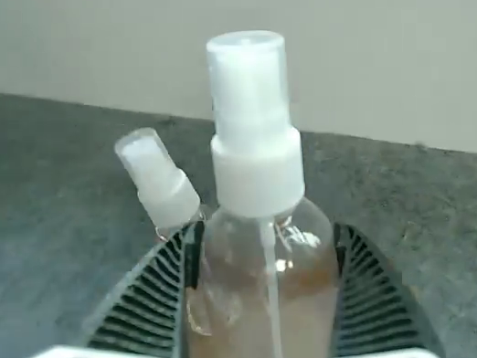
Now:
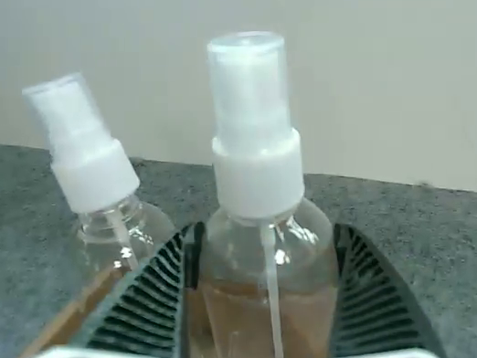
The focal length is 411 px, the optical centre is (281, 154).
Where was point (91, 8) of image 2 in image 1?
out of view
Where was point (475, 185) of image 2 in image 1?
[466, 148]
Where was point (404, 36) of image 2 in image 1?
[411, 21]
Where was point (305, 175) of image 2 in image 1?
[316, 135]
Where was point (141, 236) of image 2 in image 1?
hidden
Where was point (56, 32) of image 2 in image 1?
[80, 1]
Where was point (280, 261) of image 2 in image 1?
moved
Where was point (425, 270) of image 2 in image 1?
[414, 226]
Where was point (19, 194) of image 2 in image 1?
[66, 152]
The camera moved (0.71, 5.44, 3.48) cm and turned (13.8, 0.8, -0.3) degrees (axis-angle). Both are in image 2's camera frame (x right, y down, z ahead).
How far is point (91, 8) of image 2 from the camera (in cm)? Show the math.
Same point in image 1: out of view, so can't triangulate
Depth ~ 30.8 cm
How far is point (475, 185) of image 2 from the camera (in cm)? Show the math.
Same point in image 1: (466, 148)
Lens distortion: small
With the camera's turn undone = (466, 148) rotated by (-13.8, -0.8, 0.3) degrees = (464, 249)
Shift in y = 249 - 185 = 64 px
Pixels from centre = 249 - 154 = 95 px
Depth = (focal length * move down - pixels from centre * move ahead) / shift = (411 * 5.44 - 95 * 3.48) / 64 = (2235.84 - 330.6) / 64 = 1905.24 / 64 = 29.8 cm
